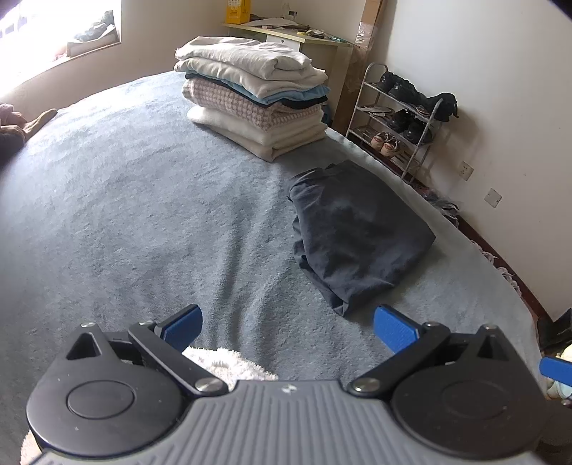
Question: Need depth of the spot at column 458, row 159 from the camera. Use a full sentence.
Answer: Measured from the camera, the spot at column 458, row 159 is 1210 mm away.

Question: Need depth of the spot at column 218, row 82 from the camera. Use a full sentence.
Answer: Measured from the camera, the spot at column 218, row 82 is 486 mm away.

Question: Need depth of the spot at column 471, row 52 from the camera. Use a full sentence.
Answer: Measured from the camera, the spot at column 471, row 52 is 815 mm away.

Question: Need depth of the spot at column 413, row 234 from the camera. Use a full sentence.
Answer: Measured from the camera, the spot at column 413, row 234 is 448 mm away.

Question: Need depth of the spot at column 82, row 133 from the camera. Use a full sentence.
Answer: Measured from the camera, the spot at column 82, row 133 is 575 mm away.

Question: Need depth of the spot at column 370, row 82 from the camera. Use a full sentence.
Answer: Measured from the camera, the spot at column 370, row 82 is 1240 mm away.

